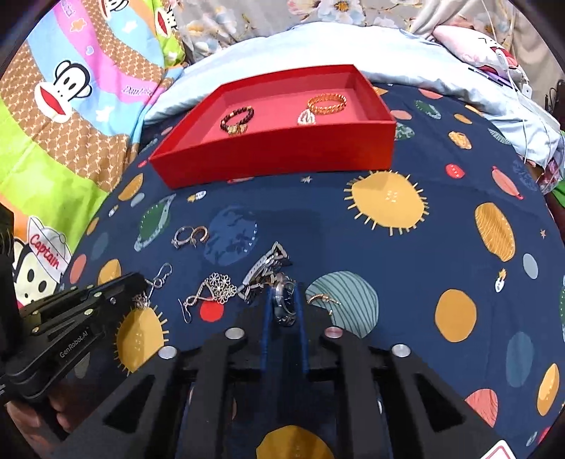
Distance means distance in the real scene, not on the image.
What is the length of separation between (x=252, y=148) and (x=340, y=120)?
0.139 metres

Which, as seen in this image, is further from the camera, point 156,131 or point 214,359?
point 156,131

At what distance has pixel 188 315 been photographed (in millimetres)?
144

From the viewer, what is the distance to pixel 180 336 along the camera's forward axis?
0.136 m

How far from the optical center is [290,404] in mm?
100

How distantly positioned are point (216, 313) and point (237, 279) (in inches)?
1.13

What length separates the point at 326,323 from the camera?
86 millimetres

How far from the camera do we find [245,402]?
10.4 cm

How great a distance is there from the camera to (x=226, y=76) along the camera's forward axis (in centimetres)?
39.3

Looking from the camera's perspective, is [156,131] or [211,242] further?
[156,131]

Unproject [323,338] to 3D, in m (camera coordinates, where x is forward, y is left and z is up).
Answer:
(0.074, -0.015, -0.037)

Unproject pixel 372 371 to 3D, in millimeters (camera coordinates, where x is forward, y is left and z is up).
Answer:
(61, -31, -46)

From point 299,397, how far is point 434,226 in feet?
0.493

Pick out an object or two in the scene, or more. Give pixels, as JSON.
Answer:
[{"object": "small gold hoop", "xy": [323, 298]}, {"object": "silver watch", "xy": [284, 299]}]

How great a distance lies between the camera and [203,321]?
13.9 centimetres

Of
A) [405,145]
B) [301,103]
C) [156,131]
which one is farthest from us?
[156,131]

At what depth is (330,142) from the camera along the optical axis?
0.527ft

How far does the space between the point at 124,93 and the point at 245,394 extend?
2.488ft
